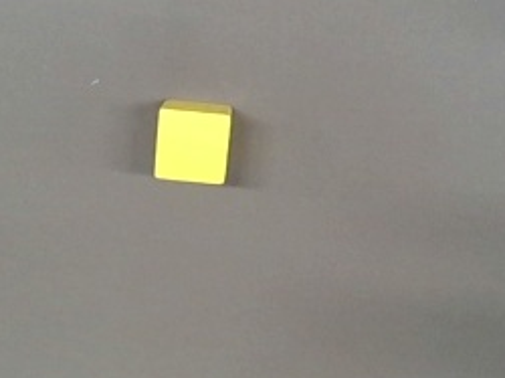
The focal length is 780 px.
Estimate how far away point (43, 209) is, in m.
0.604
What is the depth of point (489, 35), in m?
0.567
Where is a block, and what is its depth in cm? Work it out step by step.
Pixel: (192, 144)
Edge pixels: (189, 182), (197, 101)
Apparent span = √((197 − 189)² + (182 − 101)²) = 81 px
Actual span ≈ 5.6 cm
Depth = focal length × actual span / apparent span = 780 × 5.6 / 81 = 53.9 cm
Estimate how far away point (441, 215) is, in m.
0.596
